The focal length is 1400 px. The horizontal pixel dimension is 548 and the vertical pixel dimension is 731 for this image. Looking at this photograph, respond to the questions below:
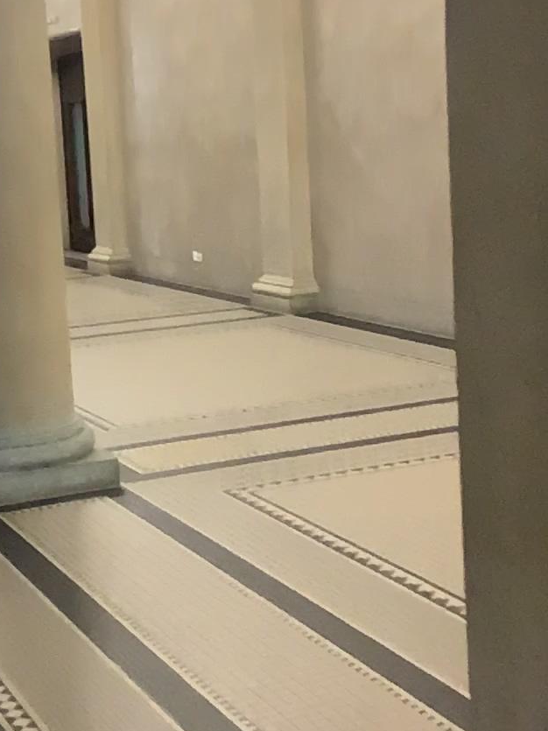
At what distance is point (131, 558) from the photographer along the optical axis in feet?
16.0

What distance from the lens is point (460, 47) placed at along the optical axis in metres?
2.01

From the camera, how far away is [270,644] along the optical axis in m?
4.13

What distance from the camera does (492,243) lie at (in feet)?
6.64

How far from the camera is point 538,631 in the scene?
6.69 feet

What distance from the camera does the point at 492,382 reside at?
205 cm
